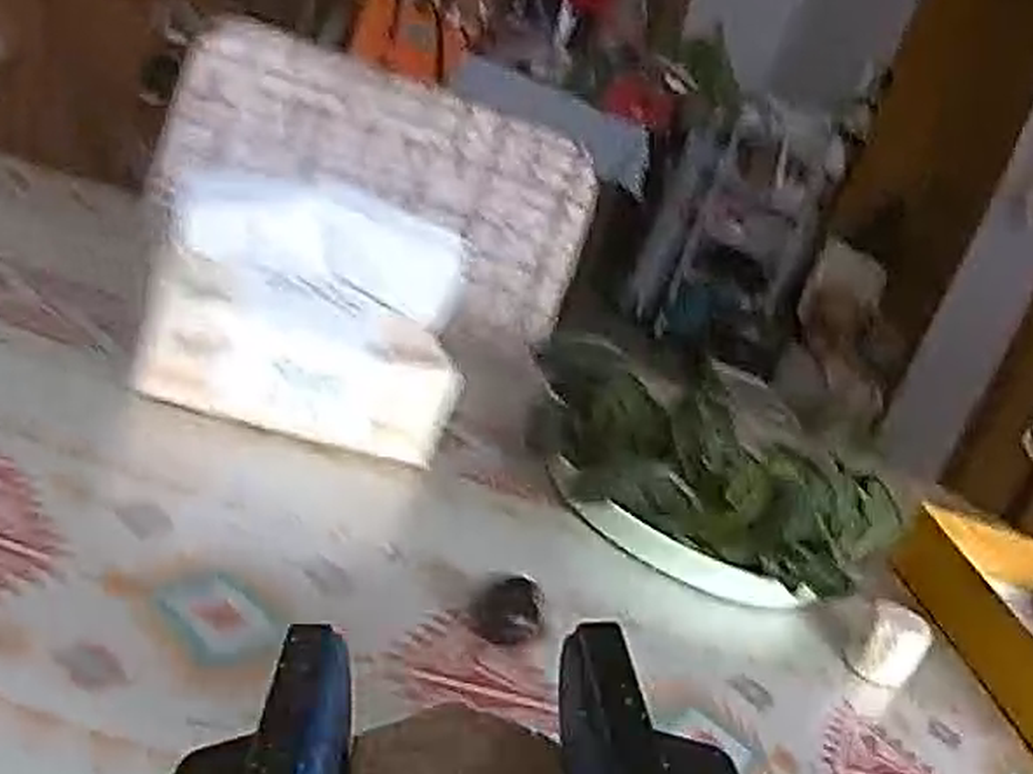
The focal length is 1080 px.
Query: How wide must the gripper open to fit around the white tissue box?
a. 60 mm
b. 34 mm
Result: a
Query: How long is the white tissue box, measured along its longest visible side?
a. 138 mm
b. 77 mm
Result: a
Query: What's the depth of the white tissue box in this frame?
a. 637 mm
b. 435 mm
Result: b
